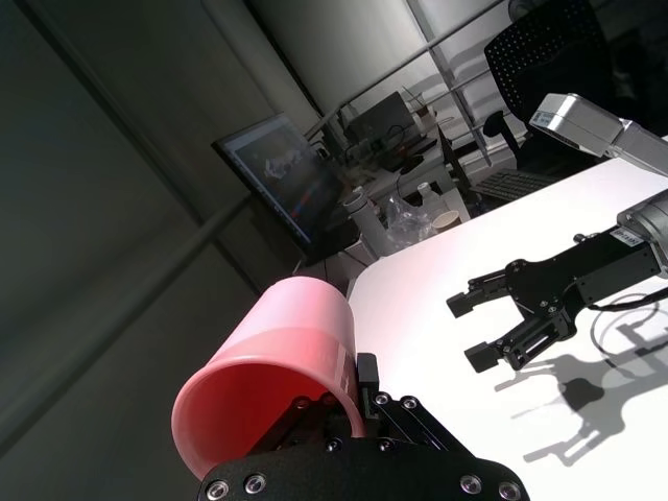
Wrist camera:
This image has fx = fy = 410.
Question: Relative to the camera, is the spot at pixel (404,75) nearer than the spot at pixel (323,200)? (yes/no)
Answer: no

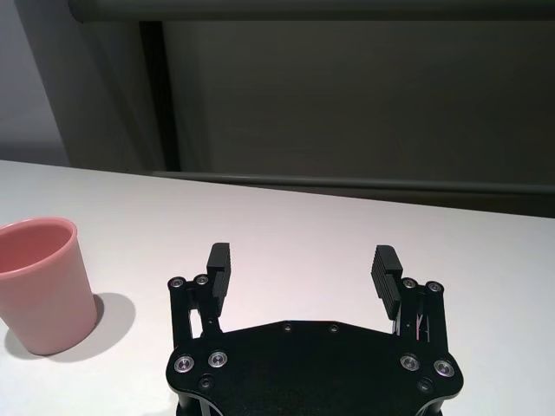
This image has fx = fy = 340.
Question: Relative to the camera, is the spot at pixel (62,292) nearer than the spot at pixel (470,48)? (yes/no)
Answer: yes

